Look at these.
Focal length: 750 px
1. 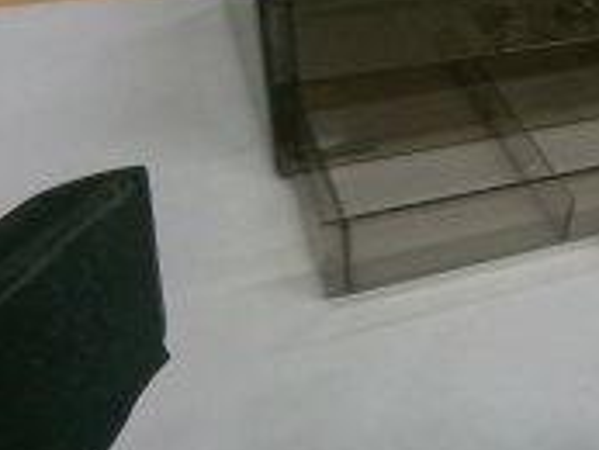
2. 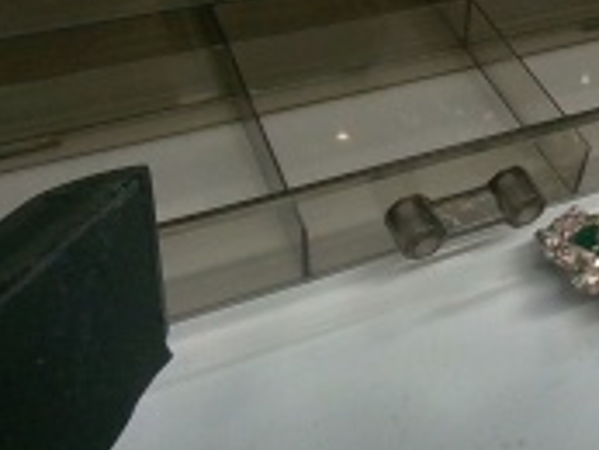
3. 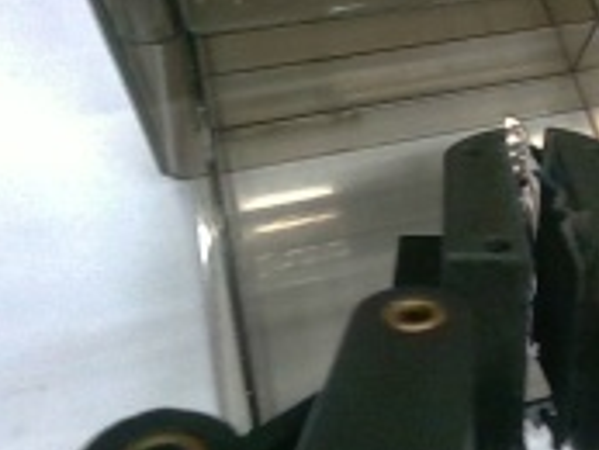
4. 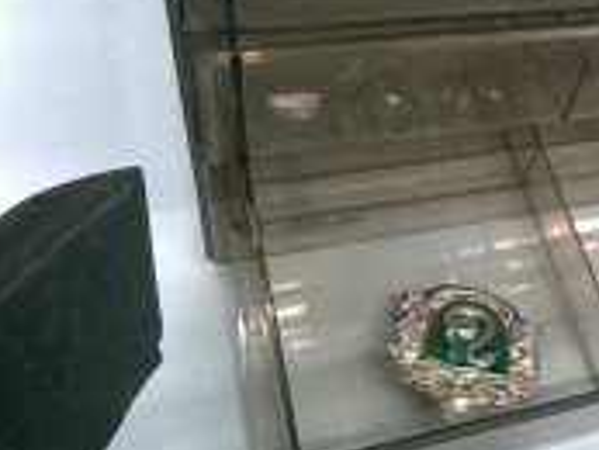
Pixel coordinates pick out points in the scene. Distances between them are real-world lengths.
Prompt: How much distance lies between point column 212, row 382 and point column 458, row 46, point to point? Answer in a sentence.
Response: They're about 9.1 cm apart.

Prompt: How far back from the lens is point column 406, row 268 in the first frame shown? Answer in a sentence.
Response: It's about 23.1 cm away.

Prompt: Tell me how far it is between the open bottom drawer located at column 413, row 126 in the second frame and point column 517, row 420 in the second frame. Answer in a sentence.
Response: My estimate is 8.9 cm.

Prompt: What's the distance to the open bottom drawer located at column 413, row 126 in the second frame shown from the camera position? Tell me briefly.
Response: Roughly 20.9 cm from the viewpoint.

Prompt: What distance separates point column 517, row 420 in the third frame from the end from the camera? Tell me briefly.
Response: Somewhere near 15.3 cm.

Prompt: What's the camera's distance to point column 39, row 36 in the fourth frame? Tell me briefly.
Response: About 23.2 cm from the camera.

